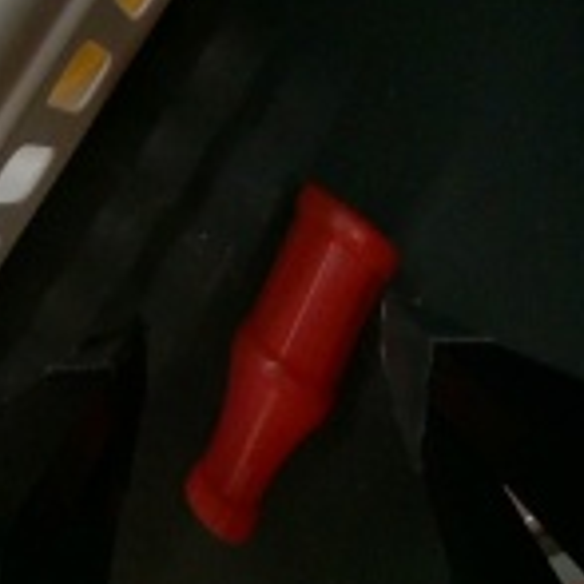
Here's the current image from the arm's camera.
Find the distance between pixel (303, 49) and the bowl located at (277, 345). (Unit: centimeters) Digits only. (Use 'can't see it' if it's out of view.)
can't see it
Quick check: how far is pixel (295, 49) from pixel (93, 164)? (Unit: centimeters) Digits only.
5.7
